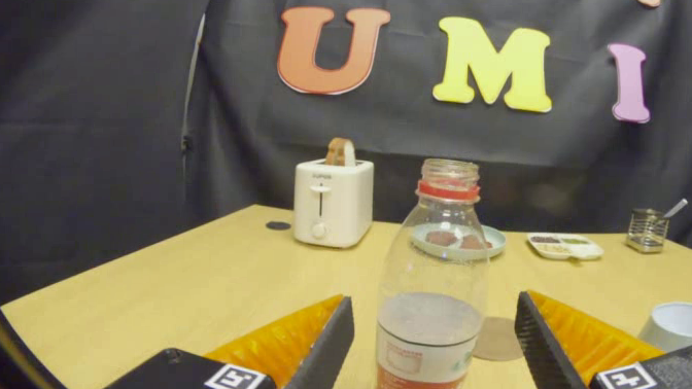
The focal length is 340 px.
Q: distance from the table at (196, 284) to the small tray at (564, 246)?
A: 66cm
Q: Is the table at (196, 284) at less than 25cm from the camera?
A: no
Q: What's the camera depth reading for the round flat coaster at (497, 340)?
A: 30cm
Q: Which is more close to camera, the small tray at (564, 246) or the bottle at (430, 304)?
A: the bottle
